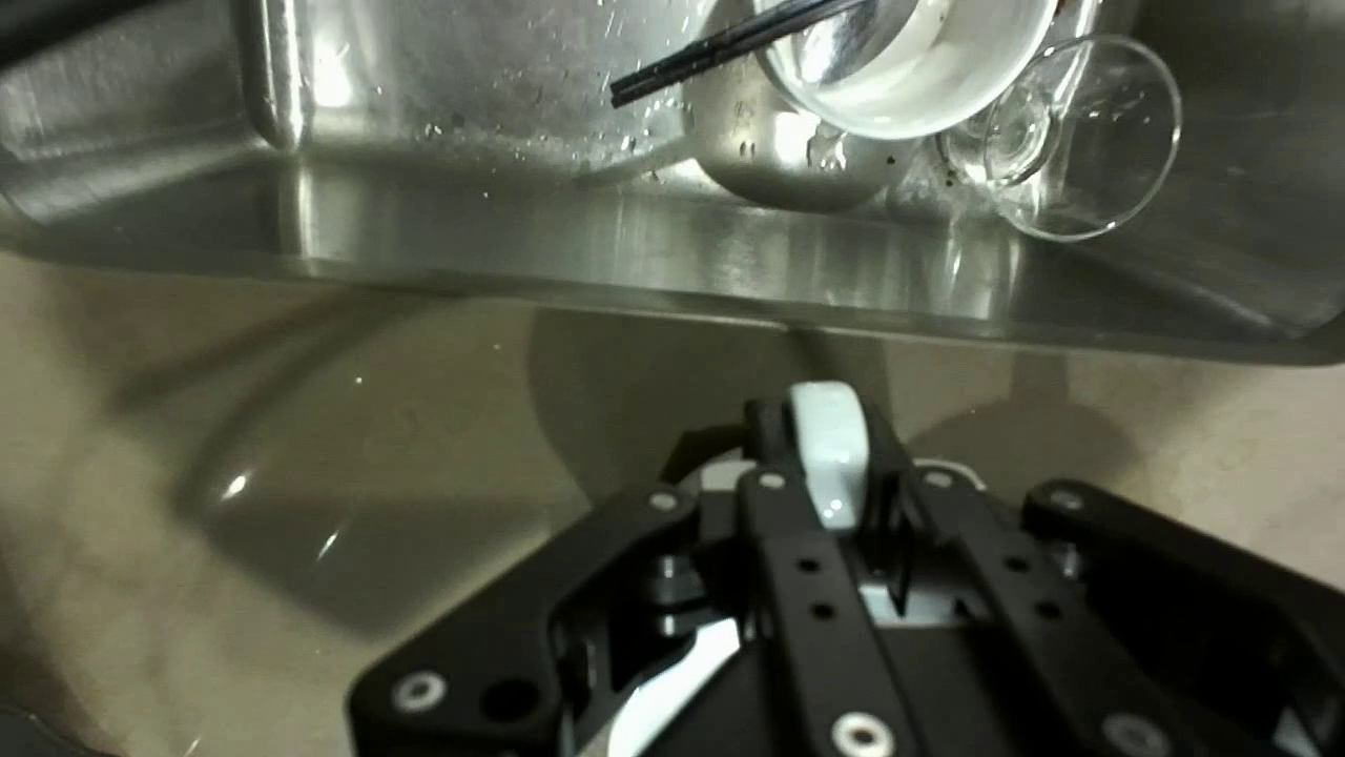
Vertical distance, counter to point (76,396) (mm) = 0
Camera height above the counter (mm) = 190
